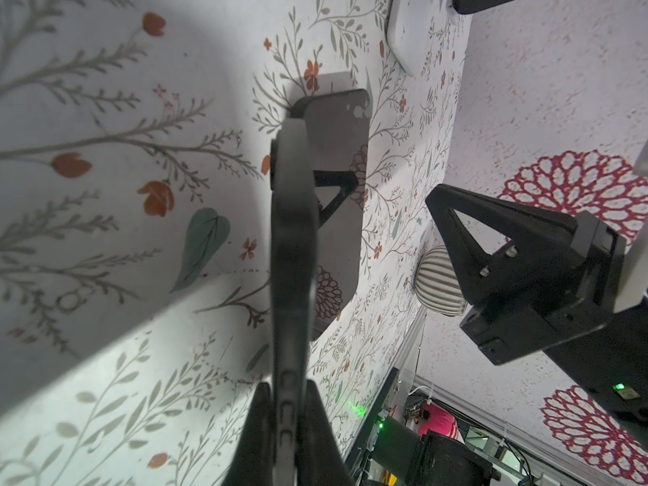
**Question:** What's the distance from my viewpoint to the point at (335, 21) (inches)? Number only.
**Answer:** 5.6

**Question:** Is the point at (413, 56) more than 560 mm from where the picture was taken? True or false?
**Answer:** False.

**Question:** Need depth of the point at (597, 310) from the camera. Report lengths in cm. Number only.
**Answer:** 14.4

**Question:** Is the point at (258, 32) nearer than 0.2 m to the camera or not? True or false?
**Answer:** True.

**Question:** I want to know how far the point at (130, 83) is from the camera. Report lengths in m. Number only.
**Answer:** 0.070

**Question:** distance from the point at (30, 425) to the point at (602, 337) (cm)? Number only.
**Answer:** 25.1

